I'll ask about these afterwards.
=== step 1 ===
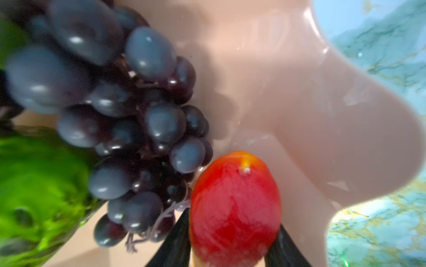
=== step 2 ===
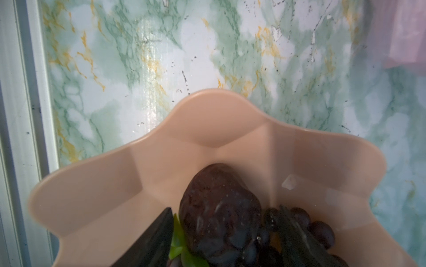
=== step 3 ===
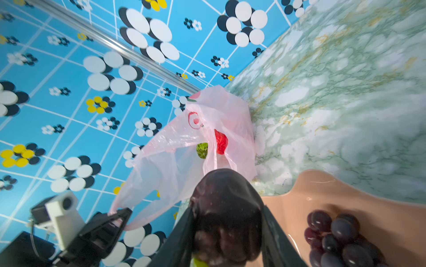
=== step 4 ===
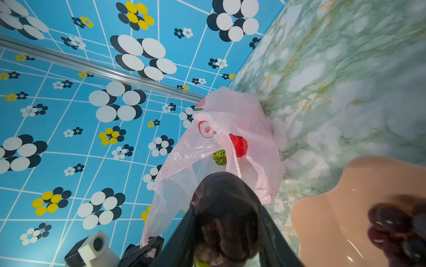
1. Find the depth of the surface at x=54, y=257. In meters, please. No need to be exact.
0.51 metres
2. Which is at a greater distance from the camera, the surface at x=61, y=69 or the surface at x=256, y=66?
the surface at x=61, y=69
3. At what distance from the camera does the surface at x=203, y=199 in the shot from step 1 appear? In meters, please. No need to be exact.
0.06 metres
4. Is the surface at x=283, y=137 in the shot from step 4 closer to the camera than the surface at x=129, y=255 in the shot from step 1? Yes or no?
no
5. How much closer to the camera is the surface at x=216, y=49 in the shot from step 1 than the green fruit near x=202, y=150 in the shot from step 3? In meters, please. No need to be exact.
0.41 metres
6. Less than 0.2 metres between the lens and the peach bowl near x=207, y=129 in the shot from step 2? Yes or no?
yes
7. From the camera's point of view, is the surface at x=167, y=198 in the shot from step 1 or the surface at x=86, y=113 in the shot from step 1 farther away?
the surface at x=167, y=198 in the shot from step 1
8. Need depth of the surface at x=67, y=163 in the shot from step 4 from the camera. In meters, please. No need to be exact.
0.59 metres
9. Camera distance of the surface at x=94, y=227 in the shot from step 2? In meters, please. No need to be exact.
0.10 metres
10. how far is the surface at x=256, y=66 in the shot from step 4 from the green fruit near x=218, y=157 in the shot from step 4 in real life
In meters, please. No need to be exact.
0.30 metres
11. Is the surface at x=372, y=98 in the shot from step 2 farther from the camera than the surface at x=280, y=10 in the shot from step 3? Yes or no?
no
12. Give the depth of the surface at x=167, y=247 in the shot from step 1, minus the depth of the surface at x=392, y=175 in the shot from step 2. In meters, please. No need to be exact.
-0.10 metres
